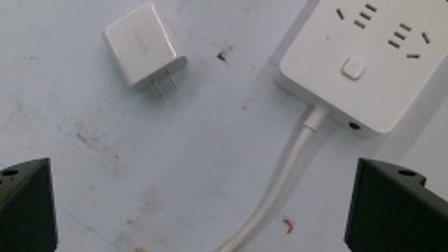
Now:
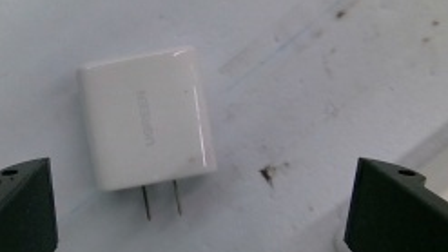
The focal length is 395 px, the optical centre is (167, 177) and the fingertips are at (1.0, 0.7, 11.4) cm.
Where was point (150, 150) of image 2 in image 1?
[147, 57]
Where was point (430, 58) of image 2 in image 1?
out of view
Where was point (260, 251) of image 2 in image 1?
[233, 100]
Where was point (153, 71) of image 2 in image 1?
[136, 19]
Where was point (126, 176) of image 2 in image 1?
[138, 74]
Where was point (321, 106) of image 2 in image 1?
[239, 9]
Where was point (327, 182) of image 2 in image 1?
[257, 49]
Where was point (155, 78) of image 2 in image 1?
[139, 23]
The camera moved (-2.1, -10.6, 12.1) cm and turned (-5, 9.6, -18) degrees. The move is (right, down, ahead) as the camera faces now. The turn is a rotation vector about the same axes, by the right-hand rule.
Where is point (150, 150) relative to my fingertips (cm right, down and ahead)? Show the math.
In image 1: (147, 57)
Lens distortion: small
With the camera's turn undone = (147, 57) rotated by (5, -9.6, 18) degrees = (125, 6)
Disparity in y = 6 - 150 = -144 px
Pixels from centre = 6 - 177 = -171 px
Depth = (focal length × move down - pixels from centre × move ahead) / disparity = (395 × (-10.6) - (-171) × 12.1) / (-144) = (-4187 - (-2069.1)) / (-144) = -2117.9 / (-144) = 14.7 cm
Right of the camera = (x - centre x) × depth / focal length = (150 - 167) × 14.7 / 395 = -0.6 cm
Down from the camera = (y - centre y) × depth / focal length = (150 - 177) × 14.7 / 395 = -1.0 cm
From the fingertips = (right, down, depth) - fingertips = (-0.6, -1.0, 14.7) - (1.0, 0.7, 11.4) = (-1.6, -1.7, 3.3) cm
Would closing now pinch that exact spot? no
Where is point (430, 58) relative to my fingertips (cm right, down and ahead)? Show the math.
In image 1: out of view, so can't triangulate
Depth by eye ≈ 17.1 cm
Right of the camera = (x - centre x) × depth / focal length = (430 - 167) × 17.1 / 395 = 11.4 cm
Down from the camera = (y - centre y) × depth / focal length = (58 - 177) × 17.1 / 395 = -5.2 cm
From the fingertips = (right, down, depth) - fingertips = (11.4, -5.2, 17.1) - (1.0, 0.7, 11.4) = (10.4, -5.9, 5.7) cm
Would closing now pinch that exact spot? no
